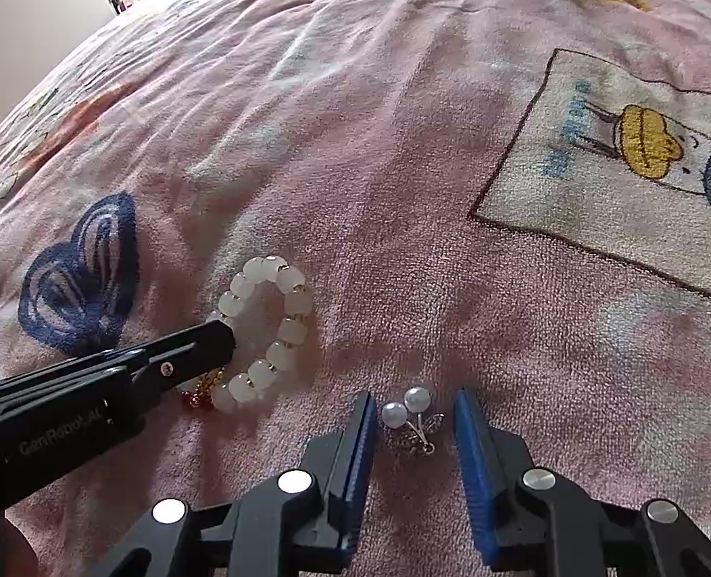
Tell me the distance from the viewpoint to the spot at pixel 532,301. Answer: Its depth is about 127 mm.
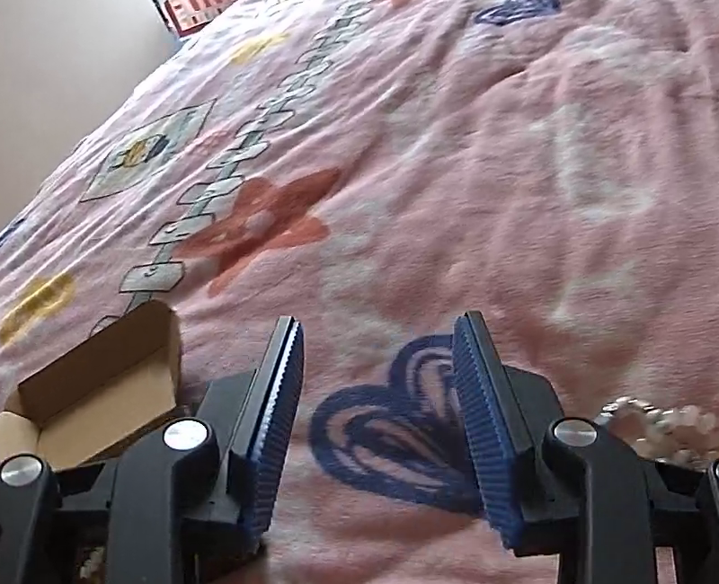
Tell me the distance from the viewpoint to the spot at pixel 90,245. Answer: Its depth is about 614 mm.
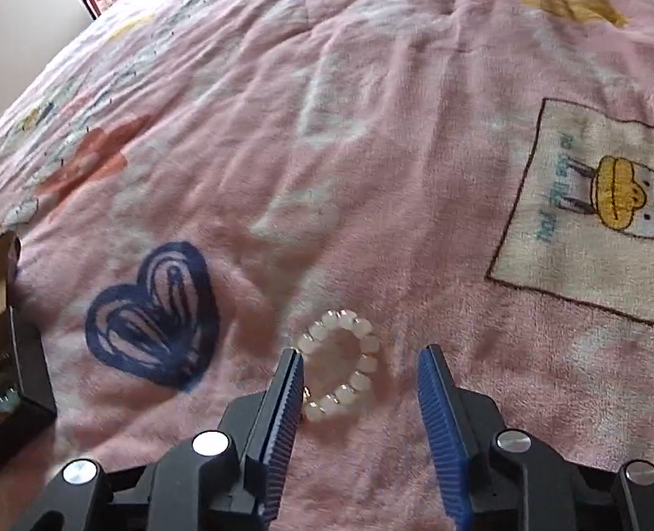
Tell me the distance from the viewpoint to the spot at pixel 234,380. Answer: Its depth is about 254 mm.
